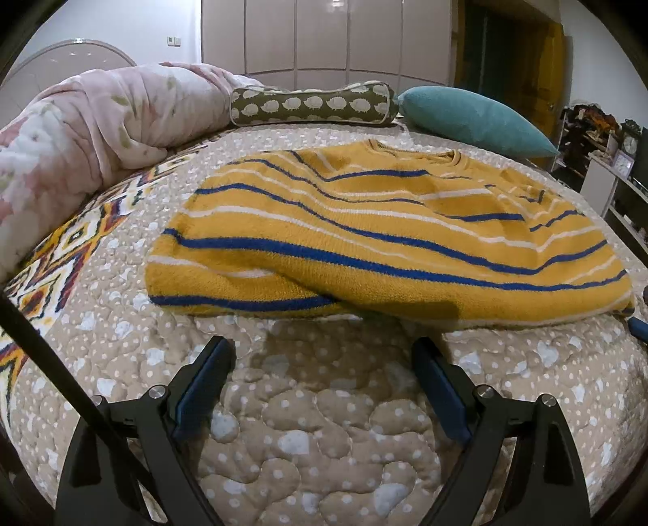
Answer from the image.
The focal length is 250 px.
- Pixel (161, 122) is how far from the camera?
a. 18.2 centimetres
b. 34.7 centimetres
- b.
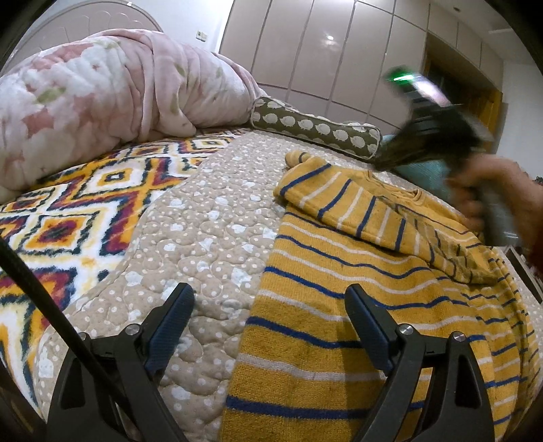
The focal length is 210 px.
- Pixel (416, 193) is how far from the camera?
a. 38.2 centimetres
b. 77.7 centimetres
c. 158.2 centimetres
d. 321.8 centimetres
- a.
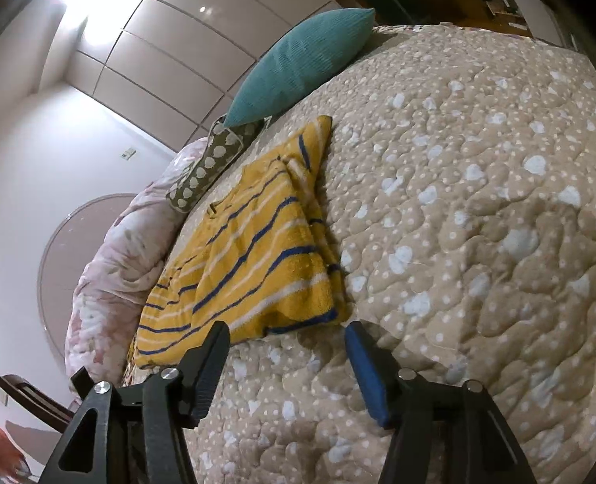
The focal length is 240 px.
- Pixel (258, 281) is how far from the camera?
a. 15.9 centimetres
b. 26.5 centimetres
- a.
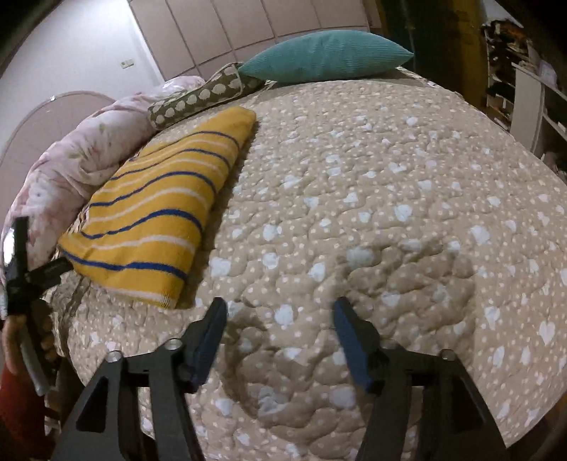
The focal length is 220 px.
- Pixel (420, 248) is how far from the camera?
a. 23.2 centimetres
b. 5.9 centimetres
c. 11.7 centimetres
d. 3.0 centimetres
- c.
